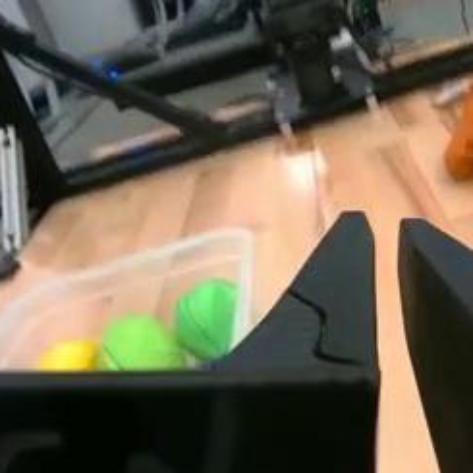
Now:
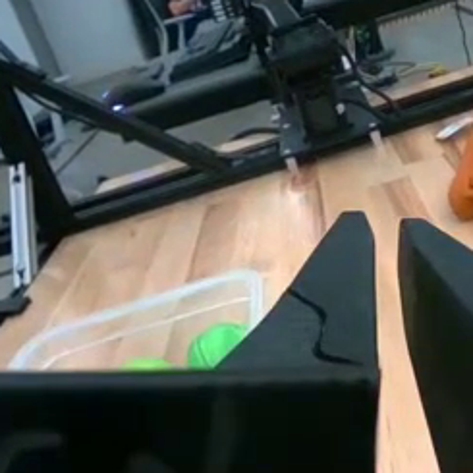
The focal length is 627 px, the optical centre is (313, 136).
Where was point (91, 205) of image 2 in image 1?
[84, 171]
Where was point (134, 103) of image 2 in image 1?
[129, 70]
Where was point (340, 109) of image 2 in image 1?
[336, 73]
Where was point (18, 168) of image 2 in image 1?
[7, 132]
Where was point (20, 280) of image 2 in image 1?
[10, 244]
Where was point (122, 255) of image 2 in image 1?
[114, 220]
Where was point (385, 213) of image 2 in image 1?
[380, 176]
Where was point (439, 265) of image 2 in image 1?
on the gripper
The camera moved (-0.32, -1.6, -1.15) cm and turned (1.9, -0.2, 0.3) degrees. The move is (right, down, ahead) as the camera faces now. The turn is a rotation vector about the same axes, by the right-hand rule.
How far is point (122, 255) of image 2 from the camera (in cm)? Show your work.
Same point in image 1: (114, 220)
Lens distortion: small
Without the rotation = (114, 220) rotated by (-1.9, 0.2, -0.3) degrees = (116, 242)
Shift in y = 242 - 255 = -13 px
Pixels from centre = 242 - 136 = 106 px
Depth = (focal length × move down - pixels from centre × move ahead) / shift = (627 × (-1.6) - 106 × (-1.15)) / (-13) = (-1003.2 - (-121.9)) / (-13) = -881.3 / (-13) = 67.8 cm
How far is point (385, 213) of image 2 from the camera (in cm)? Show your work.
Same point in image 1: (380, 176)
Lens distortion: small
Without the rotation = (380, 176) rotated by (-1.9, 0.2, -0.3) degrees = (383, 197)
Shift in y = 197 - 213 = -16 px
Pixels from centre = 197 - 136 = 61 px
Depth = (focal length × move down - pixels from centre × move ahead) / shift = (627 × (-1.6) - 61 × (-1.15)) / (-16) = (-1003.2 - (-70.15)) / (-16) = -933.05 / (-16) = 58.3 cm
